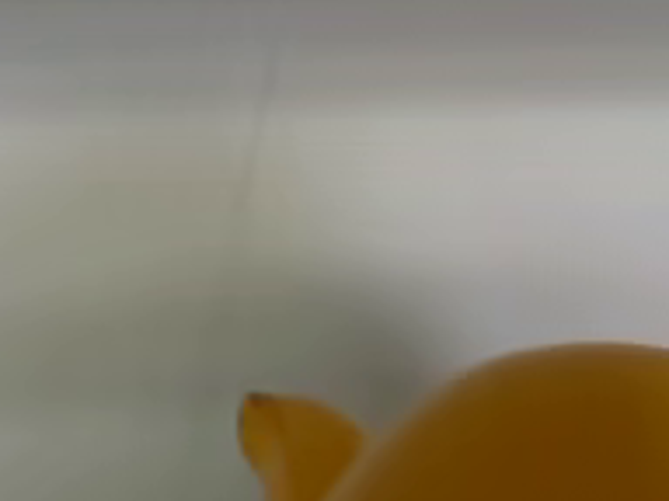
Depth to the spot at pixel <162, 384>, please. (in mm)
249
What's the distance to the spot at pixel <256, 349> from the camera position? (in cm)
25
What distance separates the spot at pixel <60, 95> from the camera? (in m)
0.30
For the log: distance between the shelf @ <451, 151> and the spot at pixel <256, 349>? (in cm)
6
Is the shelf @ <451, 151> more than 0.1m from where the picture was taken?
Yes.
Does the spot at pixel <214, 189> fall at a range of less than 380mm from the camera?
Yes.
